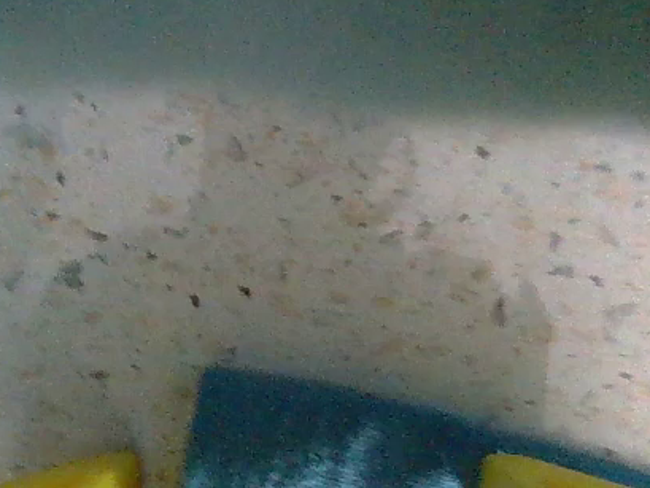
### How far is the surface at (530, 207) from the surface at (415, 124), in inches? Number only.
0.8

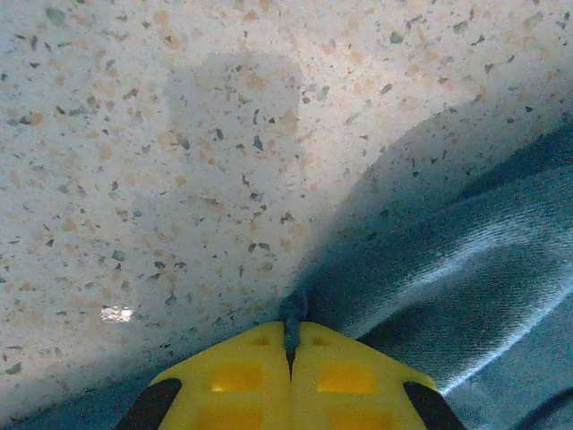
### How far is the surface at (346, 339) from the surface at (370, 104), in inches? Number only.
2.2

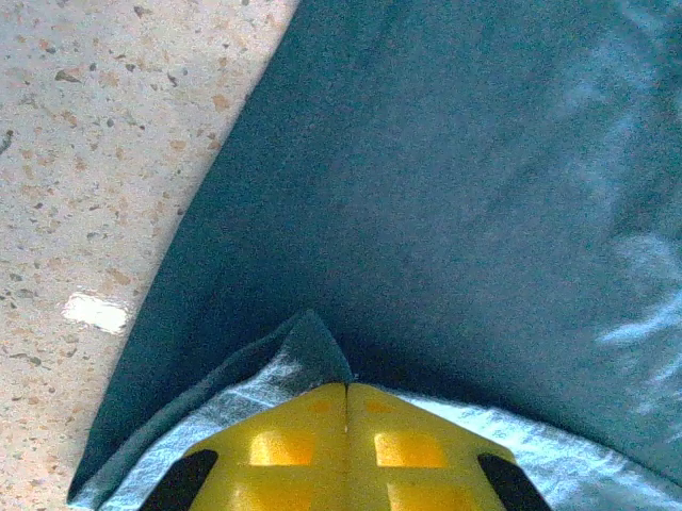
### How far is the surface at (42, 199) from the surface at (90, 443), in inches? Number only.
3.3

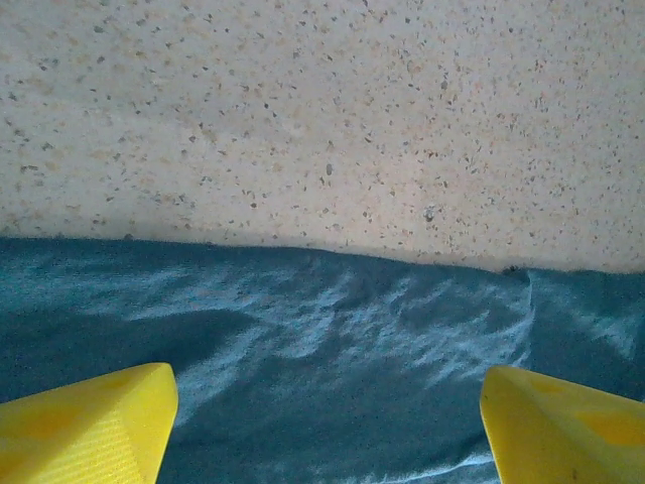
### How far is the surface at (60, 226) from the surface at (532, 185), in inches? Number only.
9.9

